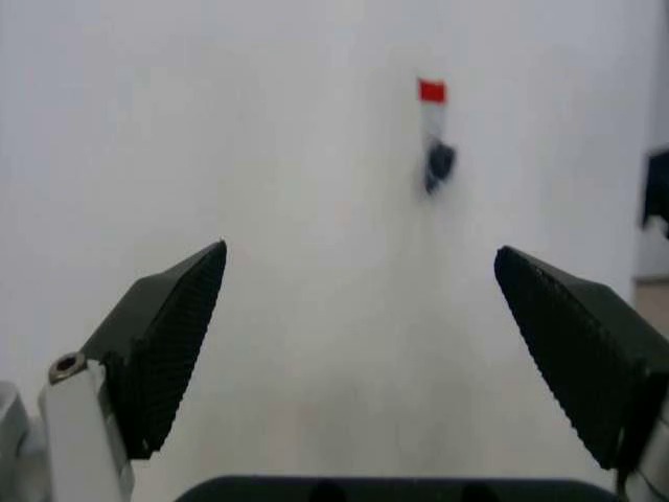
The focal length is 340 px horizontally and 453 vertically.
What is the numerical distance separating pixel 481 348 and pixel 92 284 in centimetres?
57.6

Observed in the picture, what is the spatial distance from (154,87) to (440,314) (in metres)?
0.470

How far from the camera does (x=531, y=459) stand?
642 millimetres

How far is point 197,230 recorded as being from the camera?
42.3cm

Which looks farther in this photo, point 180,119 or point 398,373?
point 398,373

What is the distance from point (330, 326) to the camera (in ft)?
1.610

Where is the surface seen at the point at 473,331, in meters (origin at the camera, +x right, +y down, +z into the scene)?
(0.238, 0.098, 0.575)

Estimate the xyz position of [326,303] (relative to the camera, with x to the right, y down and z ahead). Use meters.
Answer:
(-0.008, 0.053, 0.486)

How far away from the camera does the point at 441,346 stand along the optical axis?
55.7 centimetres

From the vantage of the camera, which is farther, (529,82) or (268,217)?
(529,82)

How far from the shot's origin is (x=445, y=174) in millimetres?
490

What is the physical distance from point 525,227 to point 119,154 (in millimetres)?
624

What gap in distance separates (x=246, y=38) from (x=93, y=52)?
16.9cm

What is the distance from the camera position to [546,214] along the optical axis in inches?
24.06

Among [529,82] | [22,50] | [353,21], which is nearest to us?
[22,50]

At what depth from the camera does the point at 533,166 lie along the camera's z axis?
59.4 centimetres

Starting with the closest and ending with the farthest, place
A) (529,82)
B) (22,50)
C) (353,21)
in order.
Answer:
1. (22,50)
2. (353,21)
3. (529,82)

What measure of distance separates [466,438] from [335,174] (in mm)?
412

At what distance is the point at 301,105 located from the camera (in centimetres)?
45.4

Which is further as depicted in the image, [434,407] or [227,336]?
[434,407]

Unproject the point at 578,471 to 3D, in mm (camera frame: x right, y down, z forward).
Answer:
(499, 330, 685)

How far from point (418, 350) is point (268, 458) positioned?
257 mm

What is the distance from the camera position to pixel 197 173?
16.49 inches
